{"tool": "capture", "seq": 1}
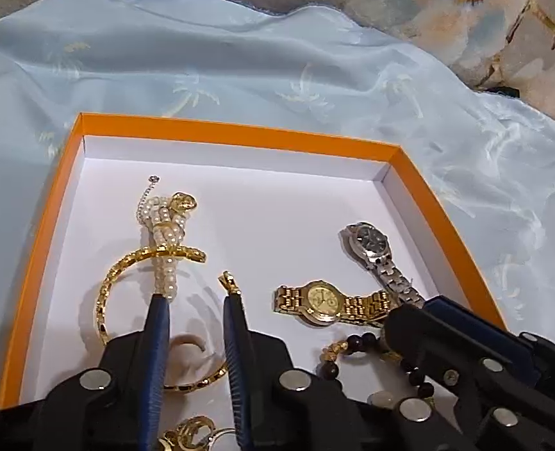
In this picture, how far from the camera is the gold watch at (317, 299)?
around 18.1 centimeters

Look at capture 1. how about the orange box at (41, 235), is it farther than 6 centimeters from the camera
yes

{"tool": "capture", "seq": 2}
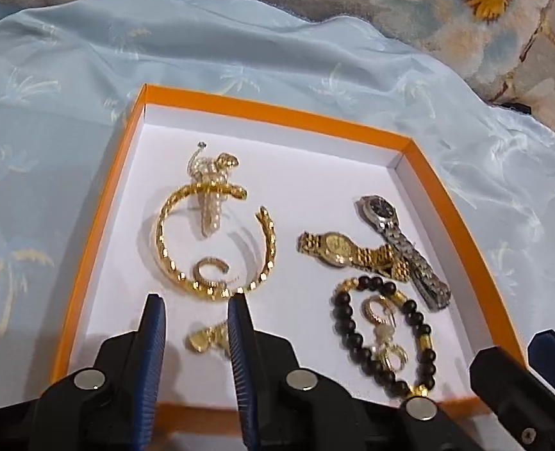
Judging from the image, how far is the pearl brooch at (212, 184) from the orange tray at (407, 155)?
around 17.4 centimeters

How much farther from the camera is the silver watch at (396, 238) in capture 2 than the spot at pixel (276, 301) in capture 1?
6.2 centimeters

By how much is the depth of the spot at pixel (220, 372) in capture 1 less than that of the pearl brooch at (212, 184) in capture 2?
4.8 centimeters

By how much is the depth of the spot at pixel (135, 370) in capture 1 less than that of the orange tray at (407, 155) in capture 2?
21.6 centimeters

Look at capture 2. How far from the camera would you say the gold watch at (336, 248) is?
around 21.6 centimeters

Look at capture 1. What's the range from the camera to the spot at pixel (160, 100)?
around 25.0 centimeters

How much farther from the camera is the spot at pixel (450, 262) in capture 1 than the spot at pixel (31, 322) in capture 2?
7.2 centimeters

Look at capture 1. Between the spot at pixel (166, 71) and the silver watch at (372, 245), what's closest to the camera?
the silver watch at (372, 245)

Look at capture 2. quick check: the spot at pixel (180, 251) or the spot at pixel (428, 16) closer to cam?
the spot at pixel (180, 251)

